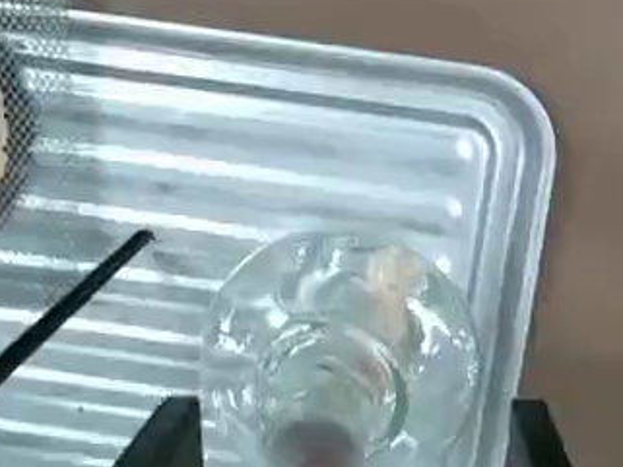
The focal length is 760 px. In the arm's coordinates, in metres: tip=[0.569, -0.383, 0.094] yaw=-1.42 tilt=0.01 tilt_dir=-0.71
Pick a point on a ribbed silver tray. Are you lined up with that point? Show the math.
Ribbed silver tray: pixel (495, 157)
Where the gripper would land: (357, 426)
Gap right in the image ≈ 0.040 m
Gap up in the image ≈ 0.048 m
Image right, in the arm's axes = (cos(yaw), sin(yaw)) = (cos(-1.42), sin(-1.42)) = (0.150, -0.989)
Image up, in the arm's axes = (-sin(yaw), cos(yaw)) = (0.989, 0.150)
Move = gap right × image right + gap up × image up = 0.040 × (0.150, -0.989) + 0.048 × (0.989, 0.150) = (0.053, -0.032) m
Goal = tip + move = (0.569, -0.383) + (0.053, -0.032) = (0.622, -0.415) m
Length of the move = √(0.053² + (-0.032)²) = 0.062 m
Lined up (within 0.02 m)? 0.062 ≥ 0.02, so no
